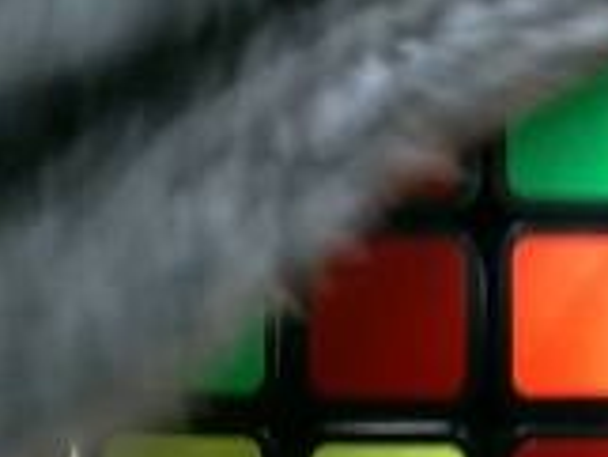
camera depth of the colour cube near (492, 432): 0.079 metres.
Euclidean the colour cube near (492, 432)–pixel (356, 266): 0.020 metres.
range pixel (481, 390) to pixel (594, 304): 0.014 metres.
